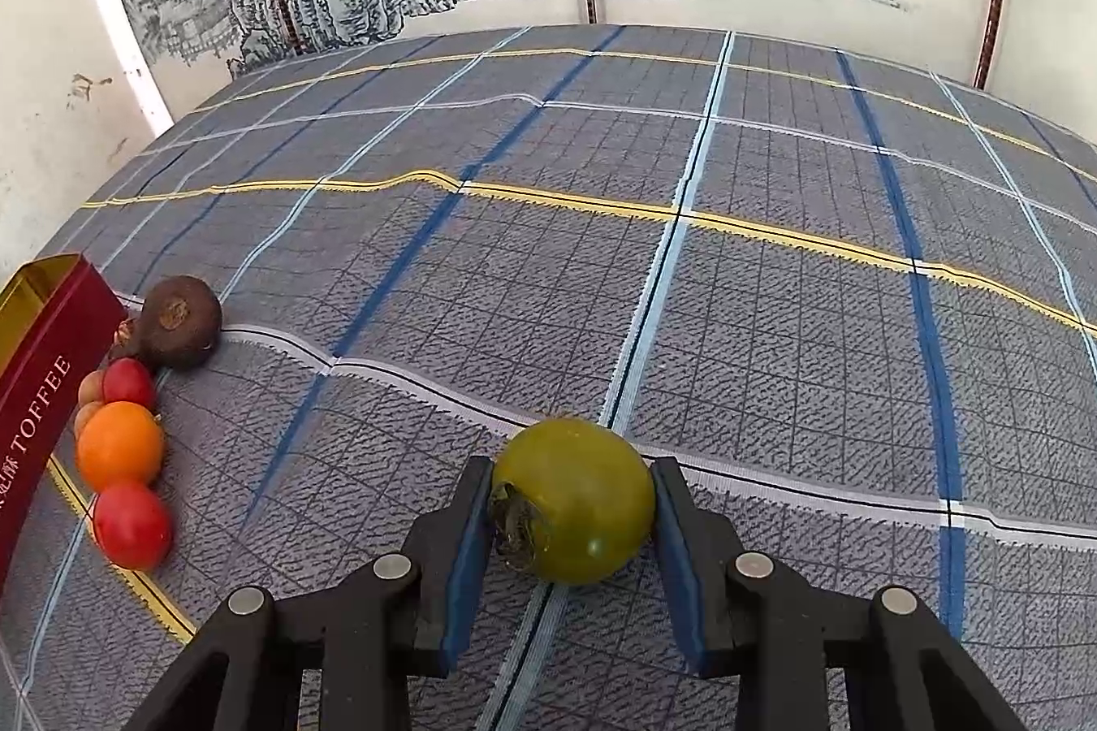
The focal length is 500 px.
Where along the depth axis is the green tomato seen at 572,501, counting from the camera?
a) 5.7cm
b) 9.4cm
b) 9.4cm
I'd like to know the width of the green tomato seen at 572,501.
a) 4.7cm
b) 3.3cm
b) 3.3cm
